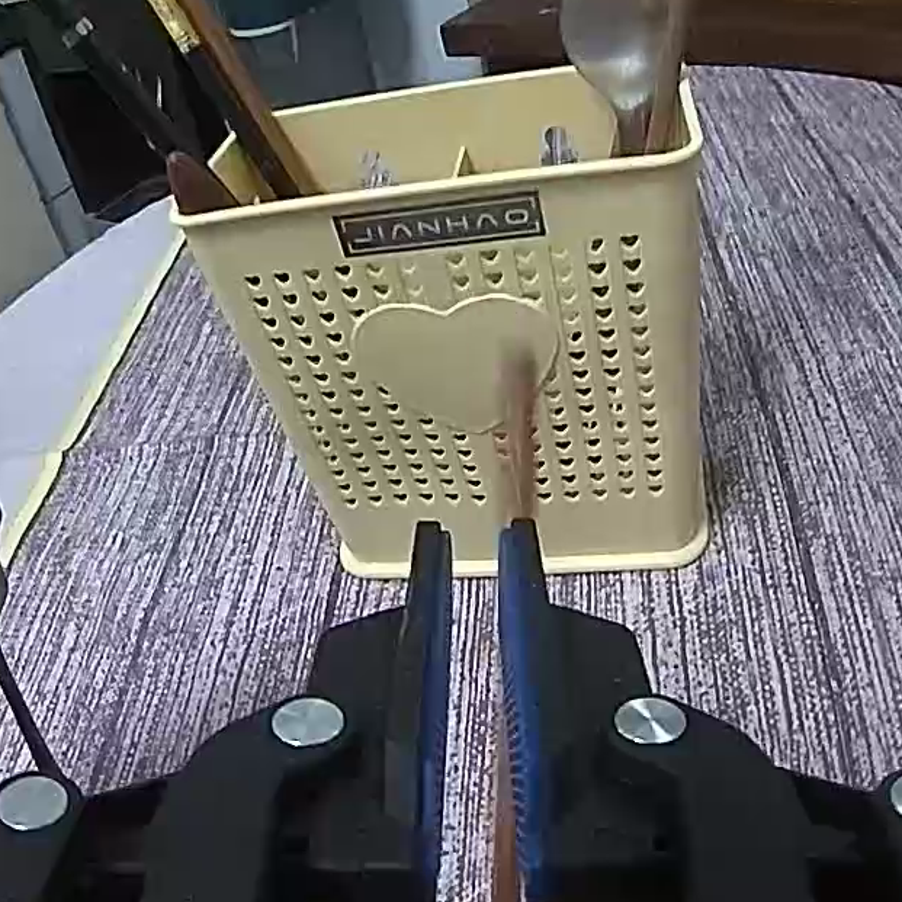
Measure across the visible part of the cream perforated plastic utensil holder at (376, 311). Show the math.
Physical size ≈ 13.0 cm
Opposite edges: (234, 331), (698, 315)
Apparent size = √((698 - 234)² + (331 - 315)²) = 464 px
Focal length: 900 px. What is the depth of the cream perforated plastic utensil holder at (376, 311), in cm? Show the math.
Distance from the camera = focal length · physical size / apparent size = 900 · 13.0 / 464 = 25.2 cm
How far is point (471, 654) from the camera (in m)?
0.279
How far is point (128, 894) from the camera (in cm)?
6.3
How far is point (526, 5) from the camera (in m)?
0.900
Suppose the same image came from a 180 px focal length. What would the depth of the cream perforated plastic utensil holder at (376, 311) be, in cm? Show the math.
Distance from the camera = focal length · physical size / apparent size = 180 · 13.0 / 464 = 5.0 cm
